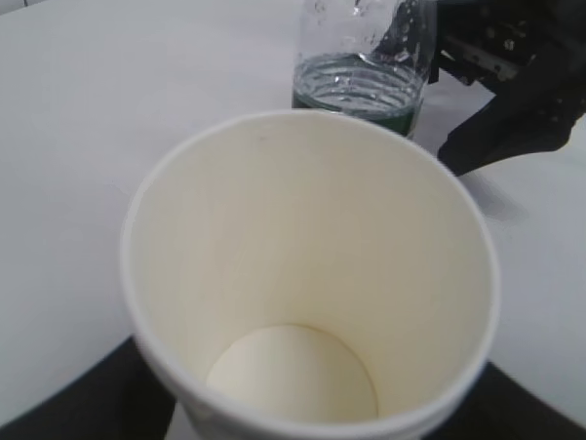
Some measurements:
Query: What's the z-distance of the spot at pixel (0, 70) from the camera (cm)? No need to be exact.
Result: 35
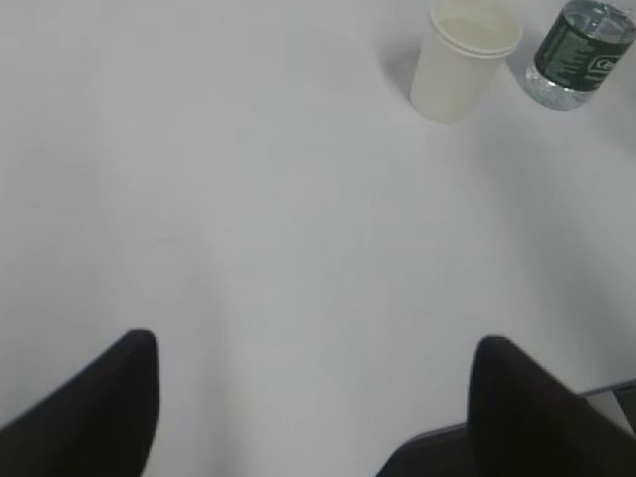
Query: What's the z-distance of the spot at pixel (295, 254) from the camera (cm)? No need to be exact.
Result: 39
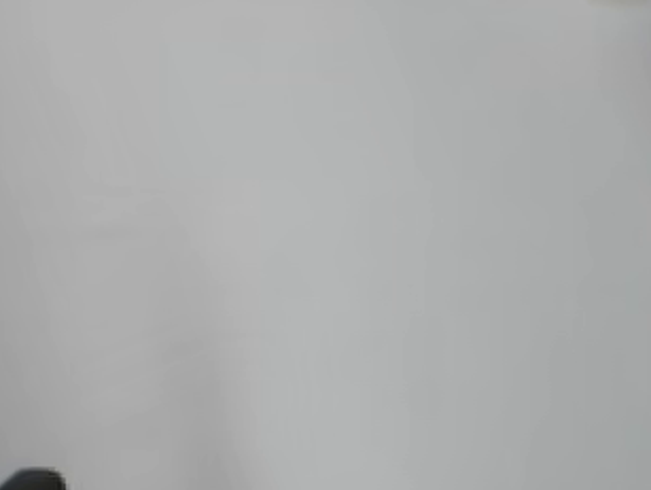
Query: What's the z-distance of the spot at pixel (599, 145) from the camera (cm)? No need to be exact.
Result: 41
